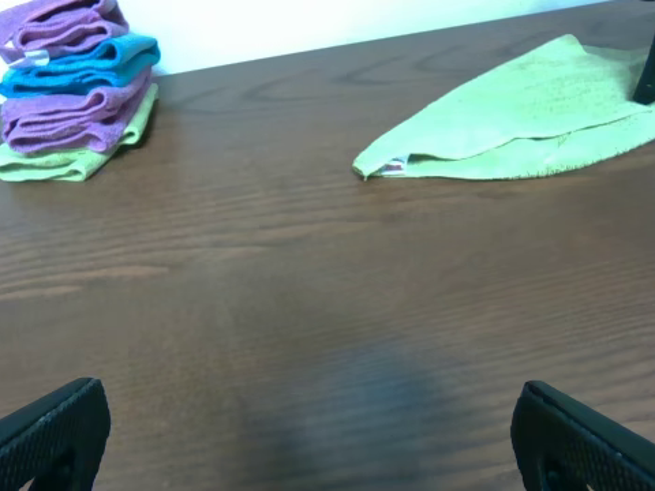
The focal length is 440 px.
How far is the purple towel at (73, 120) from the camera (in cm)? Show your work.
Real span ~ 12.3 cm
Edge pixels: (3, 136), (137, 107)
Apparent span = sqrt((137 - 3)**2 + (136 - 107)**2) = 137 px
Distance from the camera = focal length * real span / apparent span = 440 * 12.3 / 137 = 39.5 cm
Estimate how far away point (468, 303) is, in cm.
27.7
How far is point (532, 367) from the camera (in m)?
0.243
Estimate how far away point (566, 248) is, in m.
0.302
